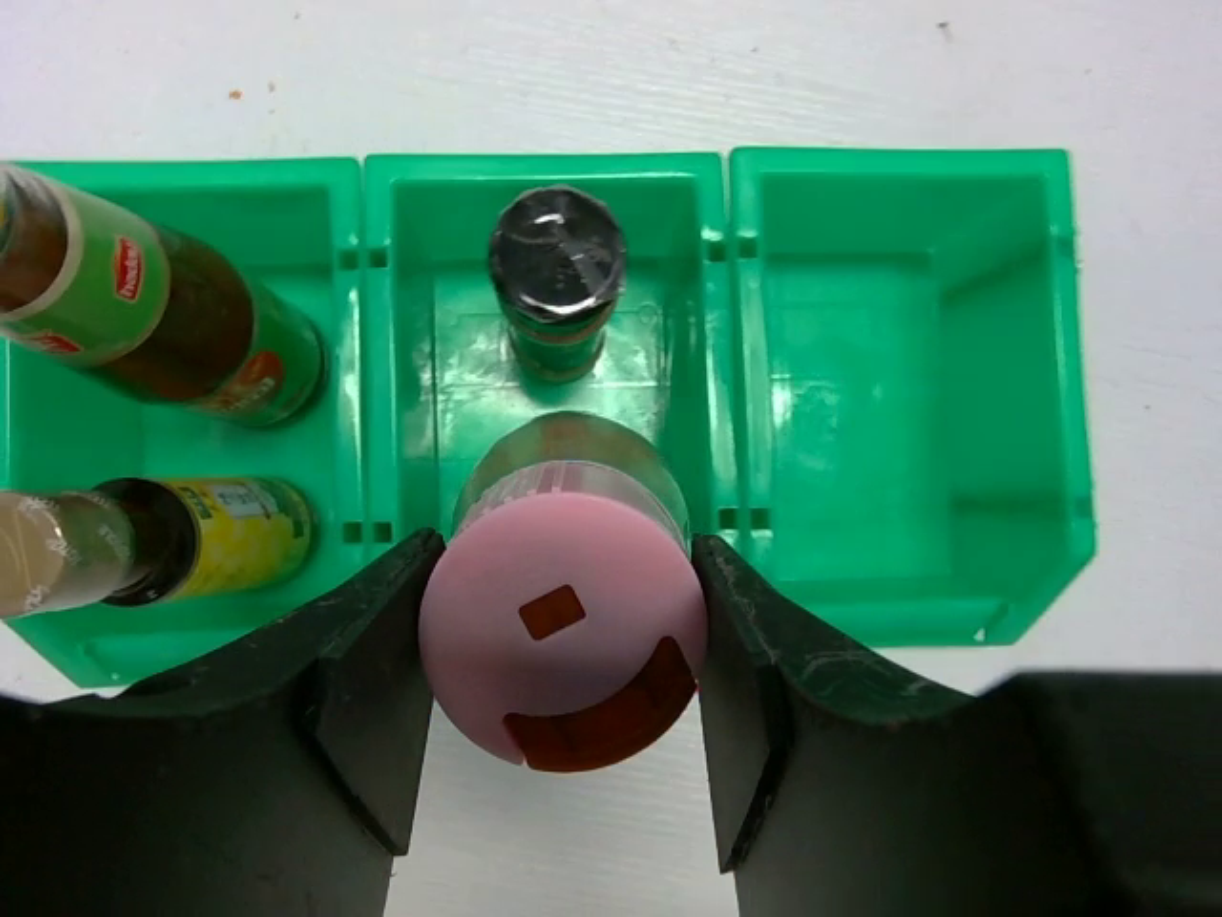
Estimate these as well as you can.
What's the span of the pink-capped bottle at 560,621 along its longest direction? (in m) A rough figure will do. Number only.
0.07
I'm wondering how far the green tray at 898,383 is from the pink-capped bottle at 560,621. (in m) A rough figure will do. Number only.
0.26
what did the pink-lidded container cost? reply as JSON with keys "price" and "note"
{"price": null, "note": "can't tell the price from the photo"}
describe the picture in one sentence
A black gripper is around a pink-lidded container over a row of three green bins on a white surface, with bottles in the left and middle bins and the right one empty.
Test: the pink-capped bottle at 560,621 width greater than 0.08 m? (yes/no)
no
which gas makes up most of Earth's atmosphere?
nitrogen
